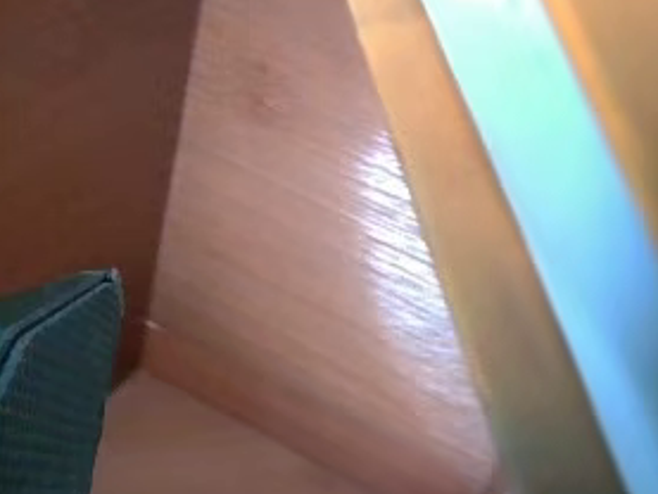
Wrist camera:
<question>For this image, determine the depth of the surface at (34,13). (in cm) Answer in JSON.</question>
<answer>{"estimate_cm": 19.0}</answer>
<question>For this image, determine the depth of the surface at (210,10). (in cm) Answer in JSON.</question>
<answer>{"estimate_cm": 25.3}</answer>
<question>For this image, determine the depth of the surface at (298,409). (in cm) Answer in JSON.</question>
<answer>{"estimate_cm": 30.9}</answer>
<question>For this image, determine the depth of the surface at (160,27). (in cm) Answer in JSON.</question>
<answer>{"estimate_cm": 23.8}</answer>
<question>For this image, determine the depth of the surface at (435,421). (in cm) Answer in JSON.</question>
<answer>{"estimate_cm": 28.8}</answer>
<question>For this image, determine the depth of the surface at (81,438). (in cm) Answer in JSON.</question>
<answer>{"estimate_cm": 9.2}</answer>
